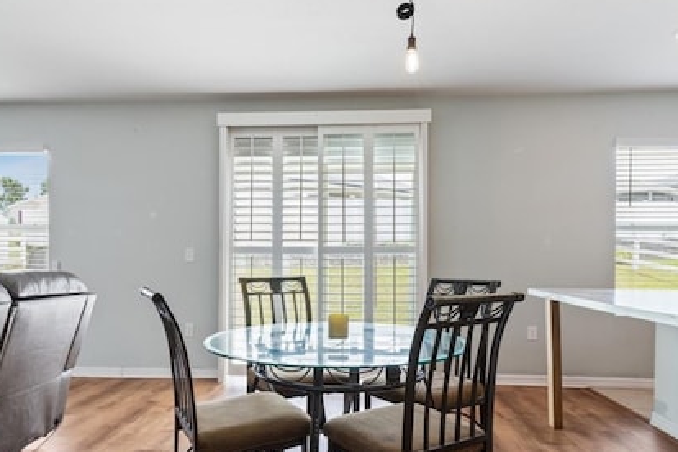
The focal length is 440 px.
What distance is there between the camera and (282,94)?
12.3ft

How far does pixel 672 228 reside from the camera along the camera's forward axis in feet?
12.2

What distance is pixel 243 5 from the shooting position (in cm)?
246

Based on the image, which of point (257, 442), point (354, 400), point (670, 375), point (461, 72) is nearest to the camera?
point (257, 442)

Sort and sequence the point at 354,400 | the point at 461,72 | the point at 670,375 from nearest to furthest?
the point at 354,400 < the point at 670,375 < the point at 461,72

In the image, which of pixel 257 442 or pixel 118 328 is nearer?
pixel 257 442

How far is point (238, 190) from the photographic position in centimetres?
373

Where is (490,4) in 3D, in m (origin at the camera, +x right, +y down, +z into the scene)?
(0.78, -1.14, 2.49)

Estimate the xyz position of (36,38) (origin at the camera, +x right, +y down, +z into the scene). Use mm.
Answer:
(-1868, -1140, 2775)

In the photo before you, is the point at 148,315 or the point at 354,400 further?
the point at 148,315

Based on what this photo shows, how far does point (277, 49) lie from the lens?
9.72 ft

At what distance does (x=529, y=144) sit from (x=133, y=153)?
3340 millimetres

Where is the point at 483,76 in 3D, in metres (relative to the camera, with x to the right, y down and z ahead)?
(1.04, -1.07, 3.42)

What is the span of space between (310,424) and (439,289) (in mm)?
1334

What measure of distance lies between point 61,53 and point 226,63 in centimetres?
107

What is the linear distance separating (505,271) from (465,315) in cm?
259

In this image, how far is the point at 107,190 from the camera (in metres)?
3.81

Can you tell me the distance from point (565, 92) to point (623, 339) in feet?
6.69

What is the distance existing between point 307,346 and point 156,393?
2079 mm

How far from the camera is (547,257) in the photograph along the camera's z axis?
146 inches

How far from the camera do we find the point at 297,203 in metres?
3.70

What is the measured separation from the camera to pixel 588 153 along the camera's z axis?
3.77 metres

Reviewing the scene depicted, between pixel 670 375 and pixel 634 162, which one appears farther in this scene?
pixel 634 162
